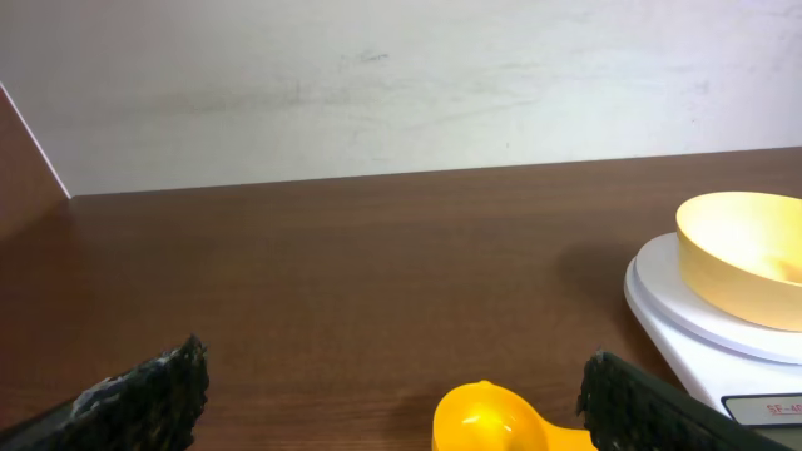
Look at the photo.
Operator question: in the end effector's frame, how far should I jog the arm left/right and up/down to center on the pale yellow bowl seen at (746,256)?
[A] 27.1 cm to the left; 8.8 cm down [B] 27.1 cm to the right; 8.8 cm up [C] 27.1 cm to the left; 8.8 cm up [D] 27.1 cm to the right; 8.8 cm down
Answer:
D
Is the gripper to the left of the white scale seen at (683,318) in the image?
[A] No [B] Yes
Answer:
B
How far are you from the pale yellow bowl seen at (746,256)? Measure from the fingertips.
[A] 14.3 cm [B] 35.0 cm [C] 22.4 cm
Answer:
B
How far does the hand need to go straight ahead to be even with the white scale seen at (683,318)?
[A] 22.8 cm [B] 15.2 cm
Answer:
B
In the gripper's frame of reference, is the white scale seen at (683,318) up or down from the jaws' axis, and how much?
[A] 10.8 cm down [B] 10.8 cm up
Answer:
A
